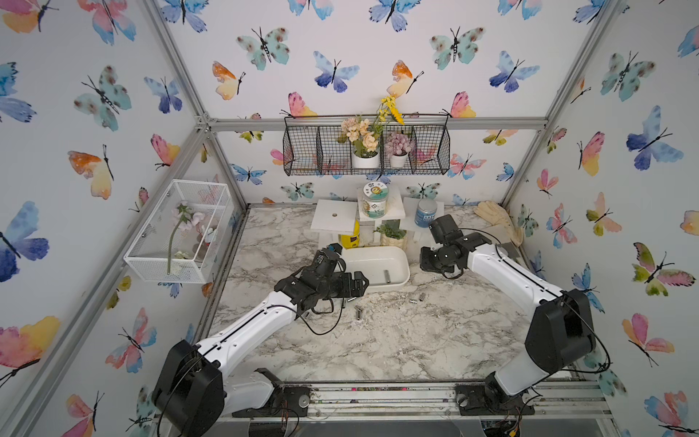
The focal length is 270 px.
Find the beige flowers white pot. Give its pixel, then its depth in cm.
(366, 150), 84.4 cm
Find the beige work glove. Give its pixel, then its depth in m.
(492, 211), 1.205 m
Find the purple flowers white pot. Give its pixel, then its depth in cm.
(397, 146), 91.2 cm
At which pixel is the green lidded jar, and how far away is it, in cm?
(375, 193), 82.9 cm
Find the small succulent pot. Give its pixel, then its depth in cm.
(390, 237), 99.5 cm
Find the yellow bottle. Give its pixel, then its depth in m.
(352, 241), 1.024 m
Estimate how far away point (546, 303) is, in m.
0.462
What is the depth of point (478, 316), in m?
0.919
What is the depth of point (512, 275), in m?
0.527
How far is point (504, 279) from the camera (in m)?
0.532
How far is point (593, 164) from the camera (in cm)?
78.8
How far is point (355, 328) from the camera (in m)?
0.886
